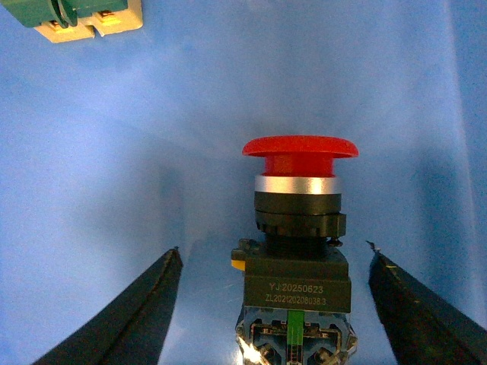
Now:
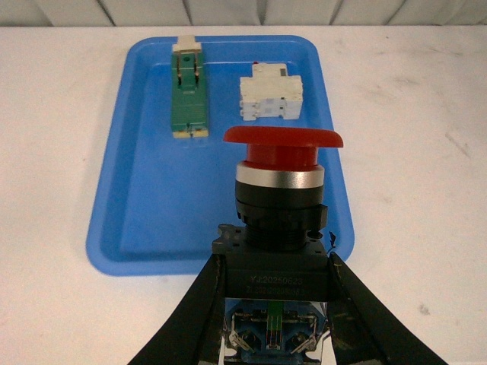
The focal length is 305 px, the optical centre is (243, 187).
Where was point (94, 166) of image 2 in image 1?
out of view
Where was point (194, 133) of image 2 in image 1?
[97, 23]
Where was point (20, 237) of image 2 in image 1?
out of view
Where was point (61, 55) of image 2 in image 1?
out of view
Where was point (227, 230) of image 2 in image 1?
on the gripper
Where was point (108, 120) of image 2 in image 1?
out of view
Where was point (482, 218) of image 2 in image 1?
out of view
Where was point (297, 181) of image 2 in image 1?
moved
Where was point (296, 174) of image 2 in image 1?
moved
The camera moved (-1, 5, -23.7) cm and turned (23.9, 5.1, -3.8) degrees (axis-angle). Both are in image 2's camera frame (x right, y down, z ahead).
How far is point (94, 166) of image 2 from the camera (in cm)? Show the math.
Match in image 1: out of view, so can't triangulate
Depth ≈ 36.6 cm
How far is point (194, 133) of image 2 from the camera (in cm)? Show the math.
Match in image 1: (97, 23)
Lens distortion: small
Corrected for the turn = (97, 23) rotated by (-23.9, -5.1, 3.8) degrees = (89, 151)
Disparity in x = 89 - 194 = -105 px
Pixels from centre = 89 - 243 = -154 px
Depth = (focal length * move right - pixels from centre * move ahead) / disparity = (305 * (-1) - (-154) * (-23.7)) / (-105) = (-305 - 3649.8) / (-105) = -3954.8 / (-105) = 37.7 cm
